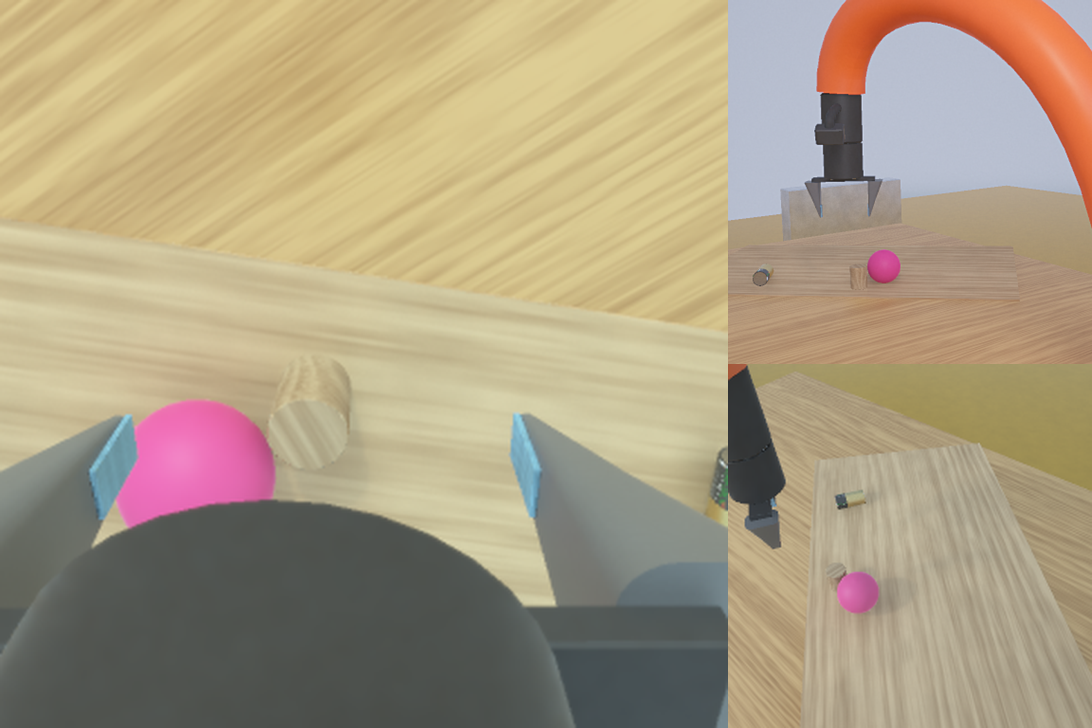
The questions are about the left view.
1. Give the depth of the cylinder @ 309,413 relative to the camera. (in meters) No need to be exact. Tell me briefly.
The cylinder @ 309,413 sits 0.24 meters from the camera.
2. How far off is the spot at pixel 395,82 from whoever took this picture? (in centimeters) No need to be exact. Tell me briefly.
The distance from the camera to the spot at pixel 395,82 is 23 centimeters.
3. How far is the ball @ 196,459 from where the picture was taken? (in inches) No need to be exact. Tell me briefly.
In this image, the depth of the ball @ 196,459 is roughly 9 inches.
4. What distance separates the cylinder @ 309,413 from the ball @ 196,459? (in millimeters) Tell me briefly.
The estimated distance from the ball @ 196,459 to the cylinder @ 309,413 is 40 millimeters.
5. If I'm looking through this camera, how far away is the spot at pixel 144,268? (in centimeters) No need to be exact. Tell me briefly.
The range from the camera to the spot at pixel 144,268 is 26 centimeters.
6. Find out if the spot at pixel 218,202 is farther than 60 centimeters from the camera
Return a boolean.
false
